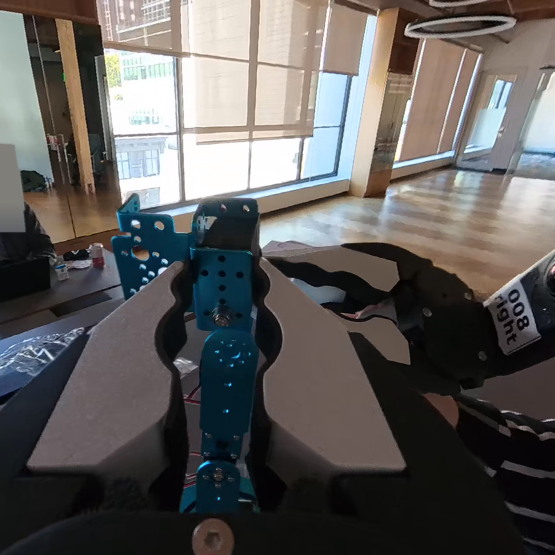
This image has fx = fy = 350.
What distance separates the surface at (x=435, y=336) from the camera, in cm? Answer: Roughly 22.1 centimeters.
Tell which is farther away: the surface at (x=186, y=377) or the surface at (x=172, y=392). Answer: The surface at (x=186, y=377).
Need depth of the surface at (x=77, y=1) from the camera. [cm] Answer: Roughly 261.4 centimeters.
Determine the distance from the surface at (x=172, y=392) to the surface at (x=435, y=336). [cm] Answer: Roughly 18.5 centimeters.
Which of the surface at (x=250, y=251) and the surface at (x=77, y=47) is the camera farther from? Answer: The surface at (x=77, y=47).
